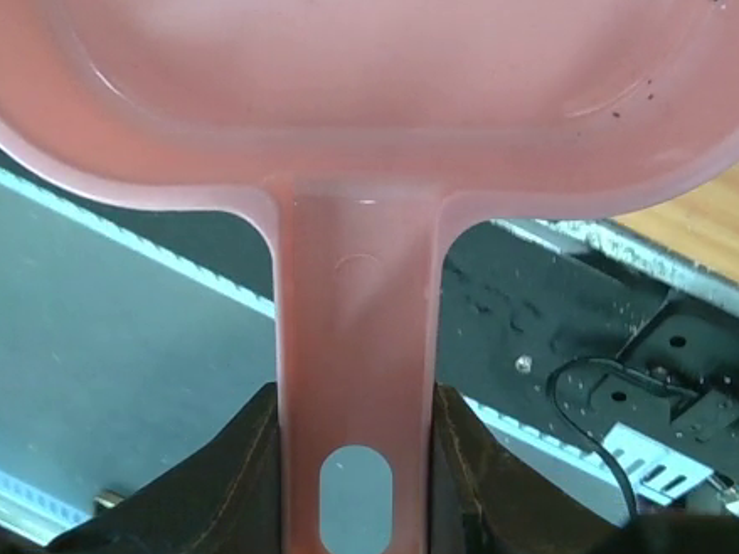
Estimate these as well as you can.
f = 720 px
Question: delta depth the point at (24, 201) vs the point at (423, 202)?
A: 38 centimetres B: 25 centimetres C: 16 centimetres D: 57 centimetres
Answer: B

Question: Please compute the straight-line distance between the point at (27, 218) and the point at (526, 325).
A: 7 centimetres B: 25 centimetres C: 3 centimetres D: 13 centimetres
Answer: B

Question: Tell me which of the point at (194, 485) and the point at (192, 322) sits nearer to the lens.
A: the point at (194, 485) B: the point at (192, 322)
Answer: A

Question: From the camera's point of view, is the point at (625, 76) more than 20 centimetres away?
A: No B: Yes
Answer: A

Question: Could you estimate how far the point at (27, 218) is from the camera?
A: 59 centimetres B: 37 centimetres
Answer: B

